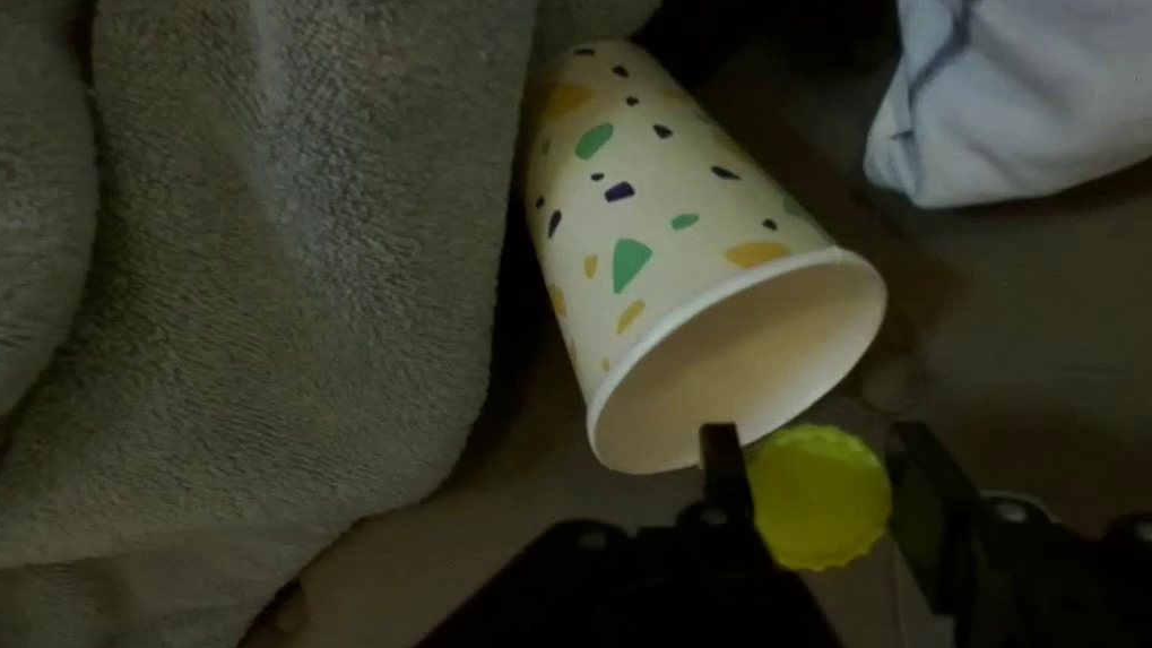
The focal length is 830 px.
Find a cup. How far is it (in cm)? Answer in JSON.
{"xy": [716, 297], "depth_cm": 18.9}
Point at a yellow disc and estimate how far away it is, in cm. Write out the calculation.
Location: (816, 473)
Edges: (810, 425), (832, 566)
Apparent size = √((832 − 810)² + (566 − 425)²) = 143 px
Actual size ≈ 2.9 cm
Depth = focal length × actual size / apparent size = 830 × 2.9 / 143 = 16.8 cm
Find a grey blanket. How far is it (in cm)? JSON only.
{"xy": [228, 124], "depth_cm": 19.0}
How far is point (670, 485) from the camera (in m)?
0.270
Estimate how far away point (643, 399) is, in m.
0.224
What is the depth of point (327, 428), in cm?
22.2
